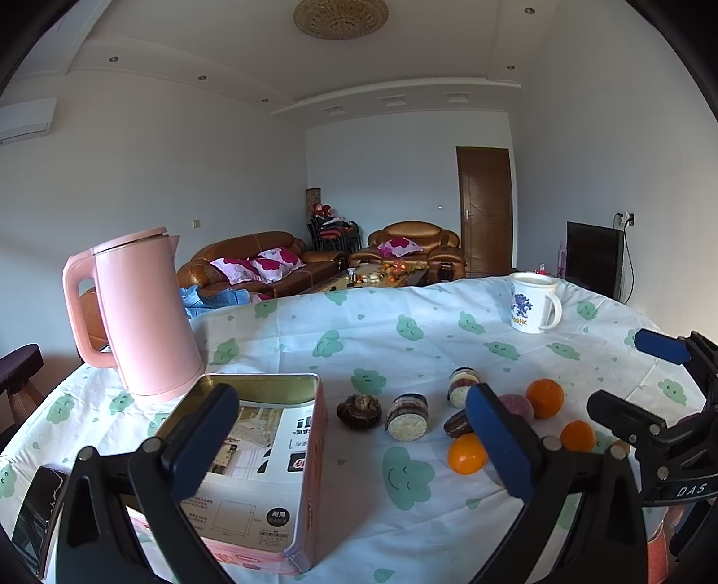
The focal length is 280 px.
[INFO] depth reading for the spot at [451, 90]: 2.74 m
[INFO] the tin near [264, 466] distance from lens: 0.21 m
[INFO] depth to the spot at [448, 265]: 3.25 m
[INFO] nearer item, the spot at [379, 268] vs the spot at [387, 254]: The spot at [379, 268]
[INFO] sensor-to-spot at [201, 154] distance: 2.40 m
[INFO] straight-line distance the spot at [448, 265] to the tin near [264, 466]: 3.37 m
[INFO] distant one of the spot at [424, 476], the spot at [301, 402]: The spot at [301, 402]
